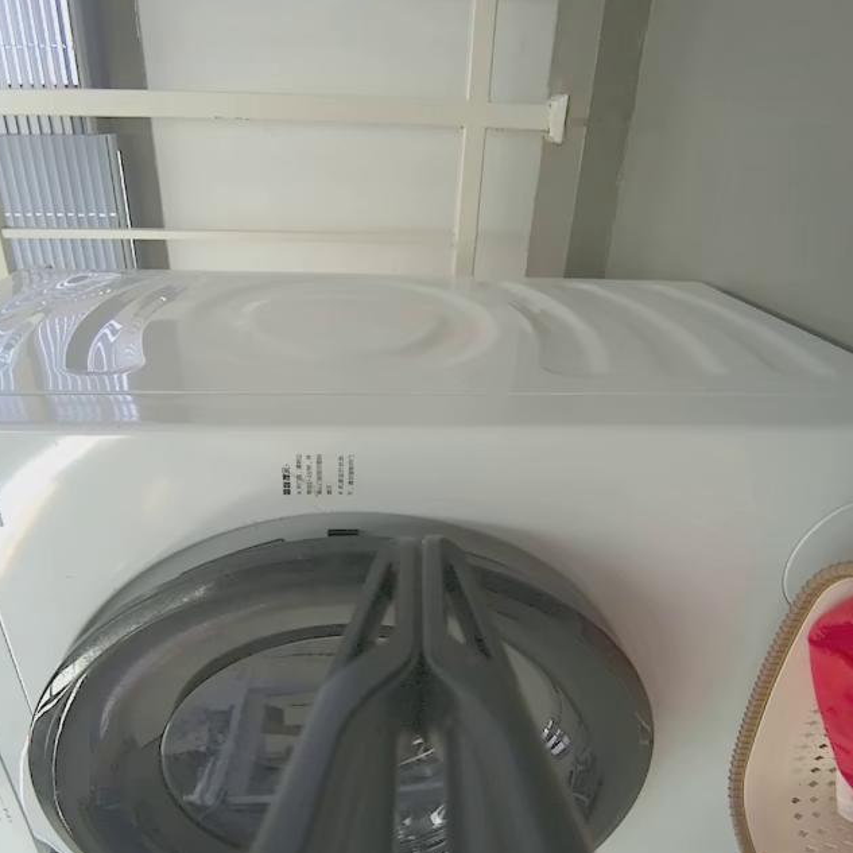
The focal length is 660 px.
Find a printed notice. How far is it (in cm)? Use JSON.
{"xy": [320, 476], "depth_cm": 41.0}
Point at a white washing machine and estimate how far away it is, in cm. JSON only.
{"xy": [104, 480], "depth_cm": 40.5}
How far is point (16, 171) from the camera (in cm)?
105.8
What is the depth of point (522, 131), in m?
1.097
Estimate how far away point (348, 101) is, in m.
1.029
